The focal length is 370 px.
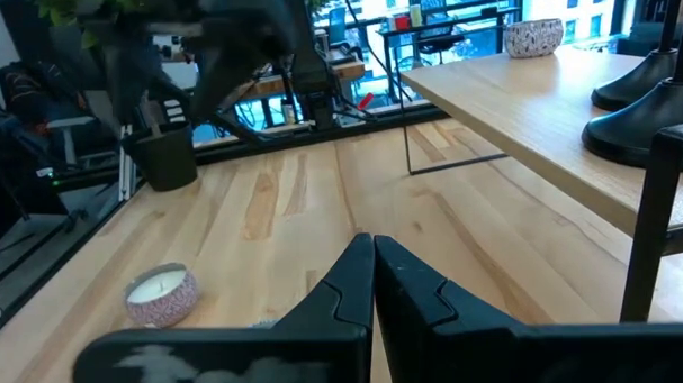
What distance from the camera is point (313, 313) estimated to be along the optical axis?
0.062 meters

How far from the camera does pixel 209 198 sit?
23.09 inches

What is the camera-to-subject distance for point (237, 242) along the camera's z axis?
45.3 cm

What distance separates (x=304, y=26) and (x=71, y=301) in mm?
528

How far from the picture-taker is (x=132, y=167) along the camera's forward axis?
2.214 ft

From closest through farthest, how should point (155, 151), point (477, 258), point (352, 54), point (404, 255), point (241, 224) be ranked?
point (404, 255)
point (477, 258)
point (241, 224)
point (155, 151)
point (352, 54)

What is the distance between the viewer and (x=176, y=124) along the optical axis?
0.687 m

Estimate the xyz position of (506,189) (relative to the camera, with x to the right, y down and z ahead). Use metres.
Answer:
(0.205, -0.003, 0.452)

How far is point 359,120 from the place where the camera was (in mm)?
757

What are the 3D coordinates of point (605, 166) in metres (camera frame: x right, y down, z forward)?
(0.122, -0.011, 0.166)

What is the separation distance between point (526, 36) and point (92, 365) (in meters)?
0.476

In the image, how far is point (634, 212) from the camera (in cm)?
13.5

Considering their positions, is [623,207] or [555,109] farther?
[555,109]

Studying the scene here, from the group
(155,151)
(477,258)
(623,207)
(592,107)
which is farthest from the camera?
(155,151)

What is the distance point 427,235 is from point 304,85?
421 millimetres

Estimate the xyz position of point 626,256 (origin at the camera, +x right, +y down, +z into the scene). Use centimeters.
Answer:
(25.0, 5.7, 31.6)

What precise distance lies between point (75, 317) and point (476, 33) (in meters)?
4.898

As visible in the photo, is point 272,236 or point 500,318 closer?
point 500,318

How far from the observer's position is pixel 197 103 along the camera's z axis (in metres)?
0.272

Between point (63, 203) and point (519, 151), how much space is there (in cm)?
343.9

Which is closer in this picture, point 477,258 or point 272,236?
point 477,258

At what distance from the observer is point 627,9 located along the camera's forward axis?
10.956ft

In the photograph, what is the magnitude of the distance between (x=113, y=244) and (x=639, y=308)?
0.564 m
